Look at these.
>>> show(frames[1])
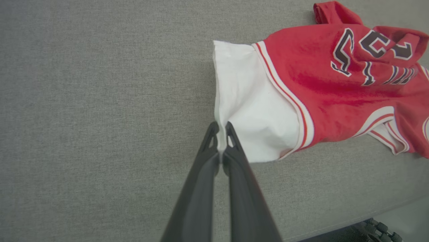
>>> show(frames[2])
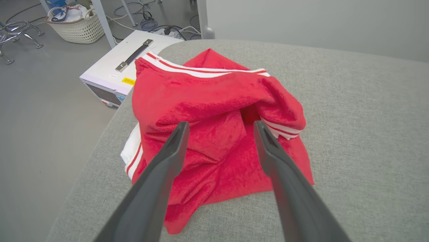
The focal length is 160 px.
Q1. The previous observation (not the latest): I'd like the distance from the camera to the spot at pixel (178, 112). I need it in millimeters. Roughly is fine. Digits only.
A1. 183

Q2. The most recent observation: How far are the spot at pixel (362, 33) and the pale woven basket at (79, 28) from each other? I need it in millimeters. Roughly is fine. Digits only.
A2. 1296

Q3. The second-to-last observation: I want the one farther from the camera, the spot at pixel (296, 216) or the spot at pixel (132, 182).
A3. spot at pixel (296, 216)

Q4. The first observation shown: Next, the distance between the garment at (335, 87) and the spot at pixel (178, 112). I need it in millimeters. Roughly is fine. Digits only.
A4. 185

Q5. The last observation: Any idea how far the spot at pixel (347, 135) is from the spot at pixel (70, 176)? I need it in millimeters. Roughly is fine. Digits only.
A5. 786

